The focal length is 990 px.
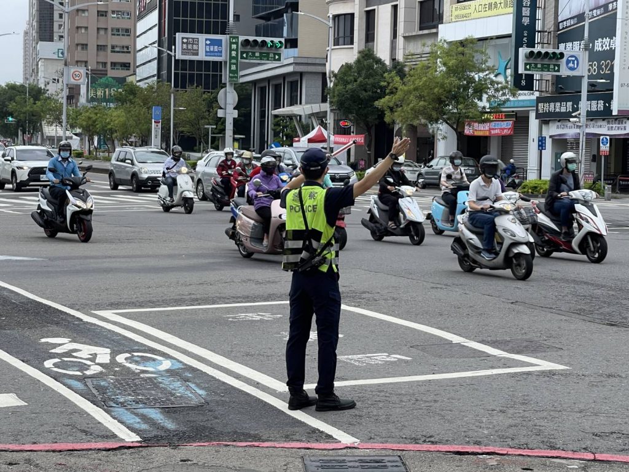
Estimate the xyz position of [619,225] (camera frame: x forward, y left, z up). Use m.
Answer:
(25.75, -7.90, 0.26)

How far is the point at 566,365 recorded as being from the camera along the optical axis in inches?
323

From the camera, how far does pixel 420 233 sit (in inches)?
743

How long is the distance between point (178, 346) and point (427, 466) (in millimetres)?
3809

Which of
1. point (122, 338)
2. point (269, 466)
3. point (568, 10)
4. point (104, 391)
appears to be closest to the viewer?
point (269, 466)

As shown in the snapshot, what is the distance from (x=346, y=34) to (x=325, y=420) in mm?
66867

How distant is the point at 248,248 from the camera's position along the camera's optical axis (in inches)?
626

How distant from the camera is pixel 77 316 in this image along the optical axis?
33.8 feet

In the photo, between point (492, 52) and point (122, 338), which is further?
point (492, 52)

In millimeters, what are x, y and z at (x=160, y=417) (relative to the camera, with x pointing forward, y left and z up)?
(6434, 1000, -1175)

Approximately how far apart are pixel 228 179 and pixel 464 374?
19952mm

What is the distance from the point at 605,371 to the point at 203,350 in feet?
11.1

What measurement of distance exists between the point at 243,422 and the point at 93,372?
1.88 meters

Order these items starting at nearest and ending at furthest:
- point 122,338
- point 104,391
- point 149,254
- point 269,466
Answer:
point 269,466, point 104,391, point 122,338, point 149,254

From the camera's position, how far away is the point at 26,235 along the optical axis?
792 inches

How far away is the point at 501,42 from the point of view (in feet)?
184

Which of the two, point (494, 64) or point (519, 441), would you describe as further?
point (494, 64)

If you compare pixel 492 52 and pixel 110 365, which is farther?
pixel 492 52

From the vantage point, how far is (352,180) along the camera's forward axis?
114 feet

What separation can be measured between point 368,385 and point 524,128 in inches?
1977

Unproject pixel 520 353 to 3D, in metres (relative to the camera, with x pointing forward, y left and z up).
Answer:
(8.68, -1.80, -1.03)

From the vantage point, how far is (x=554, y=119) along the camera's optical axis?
169ft

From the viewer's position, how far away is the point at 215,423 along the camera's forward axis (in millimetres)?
6332
